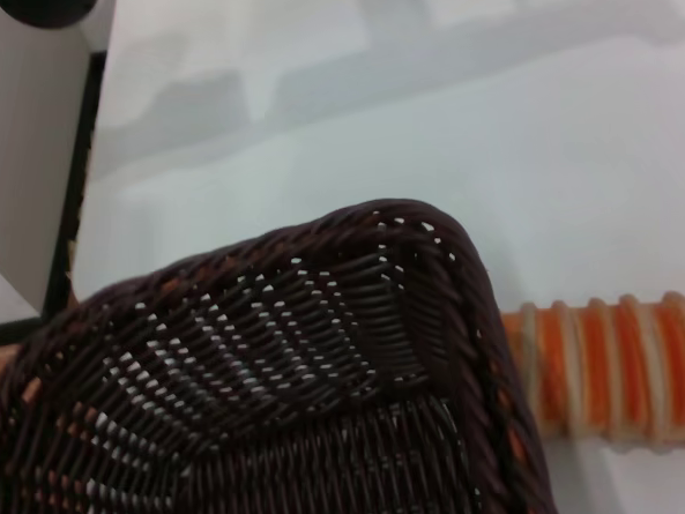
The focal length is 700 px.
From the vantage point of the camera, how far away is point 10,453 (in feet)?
0.873

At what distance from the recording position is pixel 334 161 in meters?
0.431

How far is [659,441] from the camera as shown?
0.282 metres

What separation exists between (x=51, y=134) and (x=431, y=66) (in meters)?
1.041

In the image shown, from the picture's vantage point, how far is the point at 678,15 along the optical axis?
458 mm

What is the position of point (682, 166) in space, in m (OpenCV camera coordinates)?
(0.185, -0.049, 0.384)

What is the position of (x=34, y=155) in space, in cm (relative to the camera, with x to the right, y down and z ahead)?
(-53.7, -17.7, 123.1)

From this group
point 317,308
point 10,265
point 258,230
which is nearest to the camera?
point 317,308

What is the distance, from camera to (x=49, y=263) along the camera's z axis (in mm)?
1221

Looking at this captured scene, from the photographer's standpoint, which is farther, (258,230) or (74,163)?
(74,163)

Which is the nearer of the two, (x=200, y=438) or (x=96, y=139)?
(x=200, y=438)

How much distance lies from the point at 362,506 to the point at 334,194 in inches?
7.26

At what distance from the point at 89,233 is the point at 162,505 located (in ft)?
0.601

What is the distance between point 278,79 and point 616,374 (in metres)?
0.317

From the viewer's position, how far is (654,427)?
26.7cm

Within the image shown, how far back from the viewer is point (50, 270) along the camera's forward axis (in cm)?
122.0

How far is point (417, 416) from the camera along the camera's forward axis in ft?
1.042
